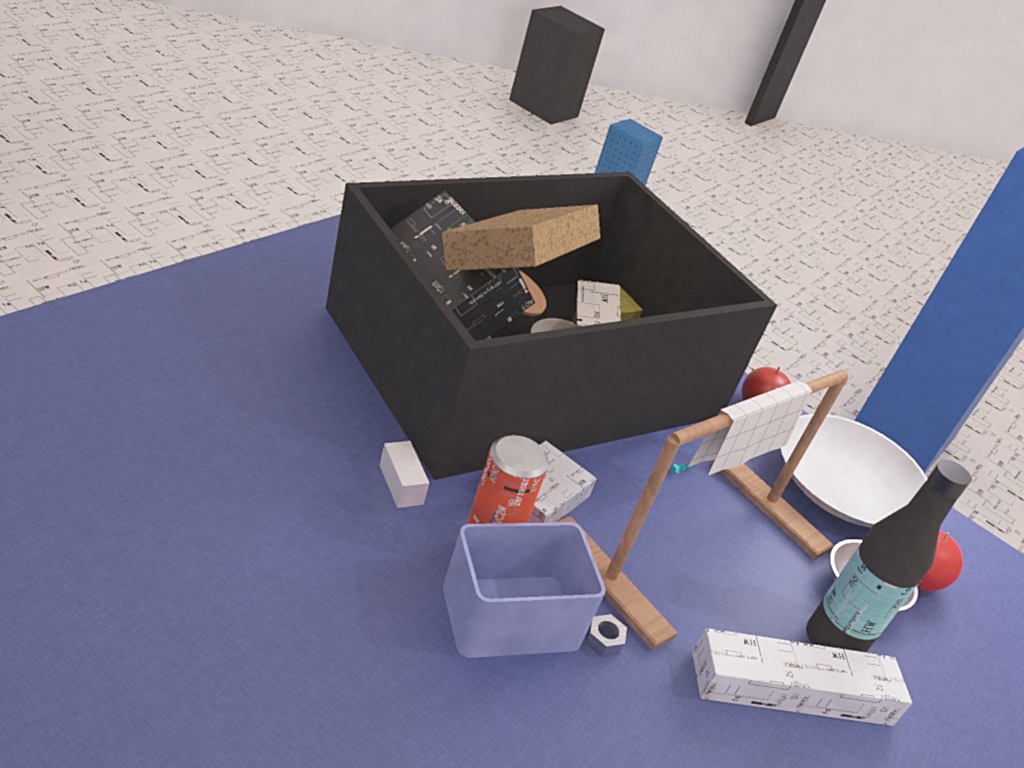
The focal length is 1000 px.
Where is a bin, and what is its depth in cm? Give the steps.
Position in the image: (520, 574)
Opposite edges: (444, 592), (602, 582)
Apparent span = √((602 − 444)² + (592 − 582)²) = 158 px
Physical span ≈ 14.0 cm
Distance = focal length × physical span ÷ apparent span = 1000 × 14.0 ÷ 158 = 88.6 cm
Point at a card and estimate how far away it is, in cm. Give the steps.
Position in the image: (597, 303)
Opposite edges: (578, 303), (619, 303)
Apparent span = 619 − 578 = 41 px
Physical span ≈ 5.2 cm
Distance = focal length × physical span ÷ apparent span = 1000 × 5.2 ÷ 41 = 126.8 cm
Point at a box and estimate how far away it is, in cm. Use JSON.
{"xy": [520, 238], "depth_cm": 96.2}
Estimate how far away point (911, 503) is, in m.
0.867
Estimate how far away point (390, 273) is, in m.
1.031
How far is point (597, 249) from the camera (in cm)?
135.4
